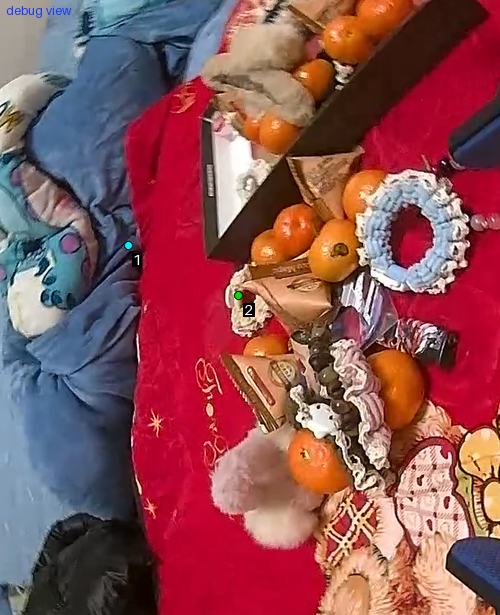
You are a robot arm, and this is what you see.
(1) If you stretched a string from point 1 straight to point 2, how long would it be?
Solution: about 497 millimeters
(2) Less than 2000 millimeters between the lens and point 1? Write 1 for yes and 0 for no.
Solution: 1
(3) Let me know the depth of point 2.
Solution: about 387 millimeters
